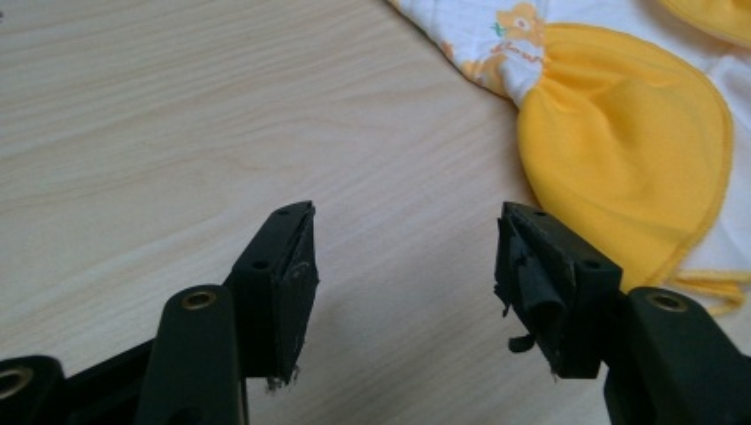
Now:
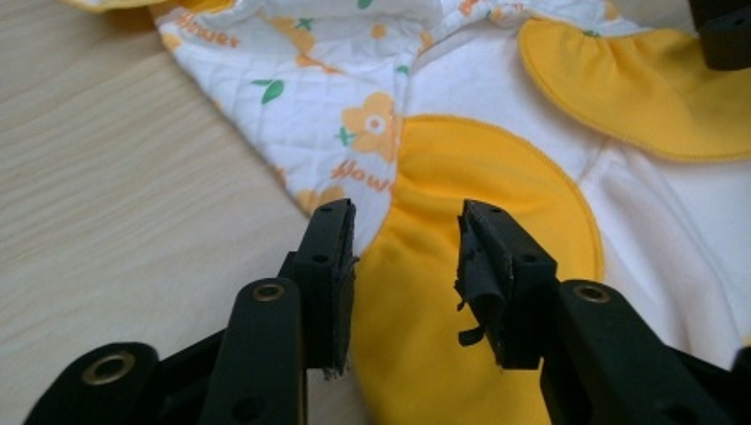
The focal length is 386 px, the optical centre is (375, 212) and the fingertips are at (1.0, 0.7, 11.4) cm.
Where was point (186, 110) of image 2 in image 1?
[368, 8]
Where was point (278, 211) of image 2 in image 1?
[444, 77]
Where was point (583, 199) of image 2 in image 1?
[711, 78]
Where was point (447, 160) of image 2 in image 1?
[584, 50]
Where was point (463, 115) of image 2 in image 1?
[594, 24]
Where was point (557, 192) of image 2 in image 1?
[682, 75]
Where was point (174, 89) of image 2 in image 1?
out of view
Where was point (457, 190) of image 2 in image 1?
[596, 69]
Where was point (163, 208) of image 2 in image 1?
[355, 66]
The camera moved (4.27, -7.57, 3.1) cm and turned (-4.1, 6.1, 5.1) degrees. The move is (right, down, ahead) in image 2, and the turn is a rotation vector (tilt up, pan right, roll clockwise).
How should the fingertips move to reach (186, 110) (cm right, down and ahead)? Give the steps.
Same point in image 1: (368, 8)
Lens distortion: small
With the camera's turn undone = (368, 8) rotated by (4.1, -6.1, -5.1) degrees = (305, -28)
Disparity in y = -28 - 110 = -138 px
Pixels from centre = -28 - 212 = -240 px
Depth = (focal length × move down - pixels from centre × move ahead) / disparity = (386 × (-7.57) - (-240) × 3.1) / (-138) = (-2922.02 - (-744)) / (-138) = -2178.02 / (-138) = 15.8 cm
Right of the camera = (x - centre x) × depth / focal length = (186 - 375) × 15.8 / 386 = -7.7 cm
Down from the camera = (y - centre y) × depth / focal length = (110 - 212) × 15.8 / 386 = -4.2 cm
Offset = (right, down, depth) - fingertips = (-7.7, -4.2, 15.8) - (1.0, 0.7, 11.4) = (-8.7, -4.9, 4.4) cm
Would the fingertips close on that exact spot? no
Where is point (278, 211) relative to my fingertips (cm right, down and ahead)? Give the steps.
Same point in image 1: (444, 77)
Lens distortion: small
With the camera's turn undone = (444, 77) rotated by (4.1, -6.1, -5.1) degrees = (390, 43)
Disparity in y = 43 - 211 = -168 px
Pixels from centre = 43 - 212 = -169 px
Depth = (focal length × move down - pixels from centre × move ahead) / disparity = (386 × (-7.57) - (-169) × 3.1) / (-168) = (-2922.02 - (-523.9)) / (-168) = -2398.12 / (-168) = 14.3 cm
Right of the camera = (x - centre x) × depth / focal length = (278 - 375) × 14.3 / 386 = -3.6 cm
Down from the camera = (y - centre y) × depth / focal length = (211 - 212) × 14.3 / 386 = 0.0 cm
Offset = (right, down, depth) - fingertips = (-3.6, 0.0, 14.3) - (1.0, 0.7, 11.4) = (-4.6, -0.7, 2.9) cm
Would the fingertips close on that exact spot? no
